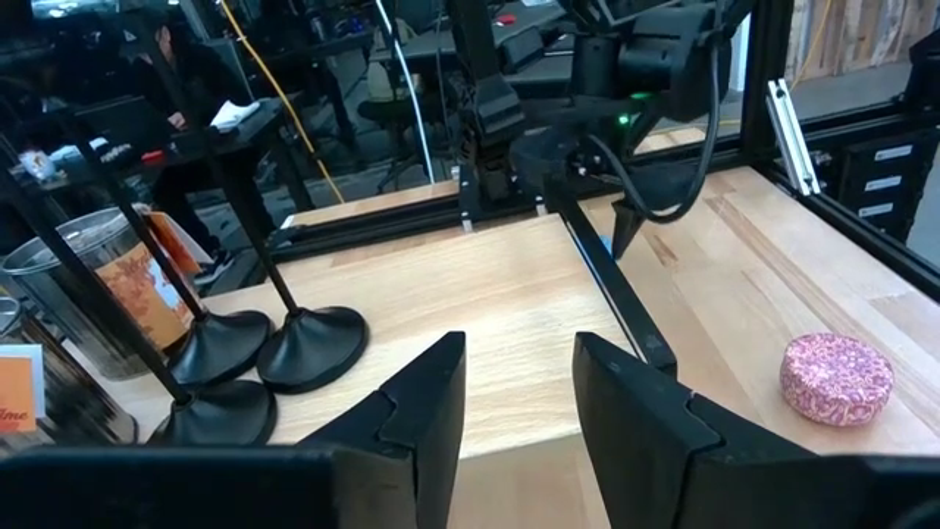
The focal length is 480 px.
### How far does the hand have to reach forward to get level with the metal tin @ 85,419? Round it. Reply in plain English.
Projected onto the approach axis, the distance from the fingertips to the metal tin @ 85,419 comes to 4 inches.

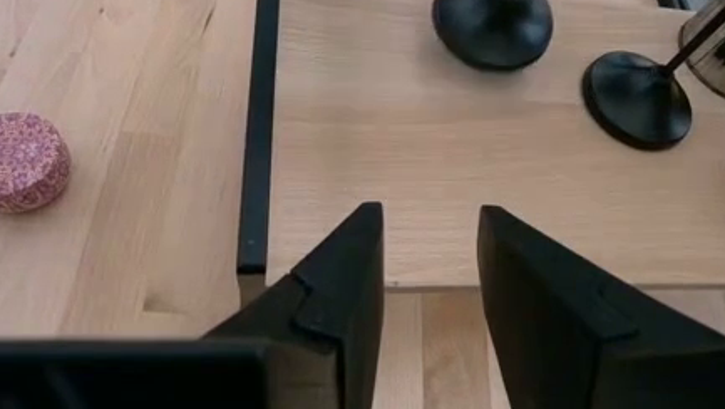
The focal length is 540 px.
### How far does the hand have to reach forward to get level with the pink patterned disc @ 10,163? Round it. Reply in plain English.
Projected onto the approach axis, the distance from the fingertips to the pink patterned disc @ 10,163 comes to 8 inches.

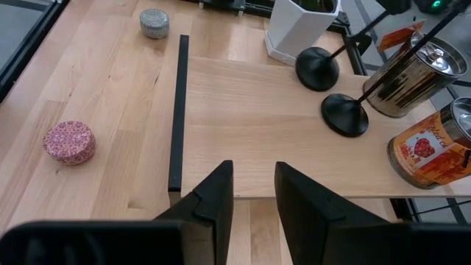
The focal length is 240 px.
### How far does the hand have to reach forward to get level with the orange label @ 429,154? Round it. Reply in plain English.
Projected onto the approach axis, the distance from the fingertips to the orange label @ 429,154 comes to 5 inches.

